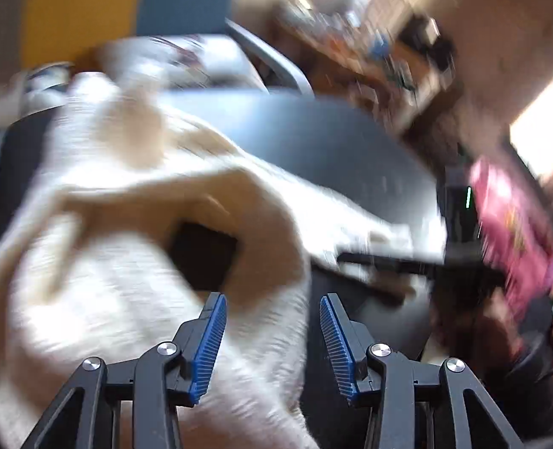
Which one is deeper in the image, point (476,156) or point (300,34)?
point (476,156)

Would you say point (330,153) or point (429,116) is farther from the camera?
point (429,116)

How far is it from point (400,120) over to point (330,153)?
6.6 feet

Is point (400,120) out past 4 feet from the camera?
yes

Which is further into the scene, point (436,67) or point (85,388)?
point (436,67)

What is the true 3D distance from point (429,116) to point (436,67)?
1.9 feet

